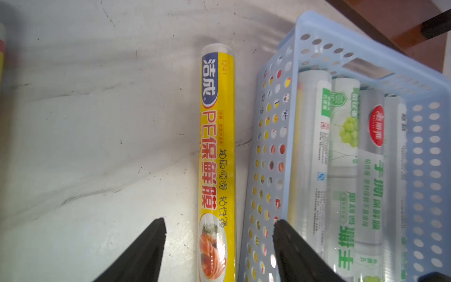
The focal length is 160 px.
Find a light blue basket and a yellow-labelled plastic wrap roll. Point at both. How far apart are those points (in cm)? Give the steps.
Light blue basket: pixel (320, 45), depth ~ 15.9 cm
Yellow-labelled plastic wrap roll: pixel (216, 236), depth ~ 16.0 cm
Gap in the image plane ~ 20.8 cm
Depth gap = 16.0 - 15.9 = 0.1 cm
Straight-line distance = sqrt(gap in the image plane**2 + depth gap**2) = sqrt(20.8**2 + 0.1**2) = 20.8 cm
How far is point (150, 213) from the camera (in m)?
0.171
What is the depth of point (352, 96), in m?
0.204
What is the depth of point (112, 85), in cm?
16.7
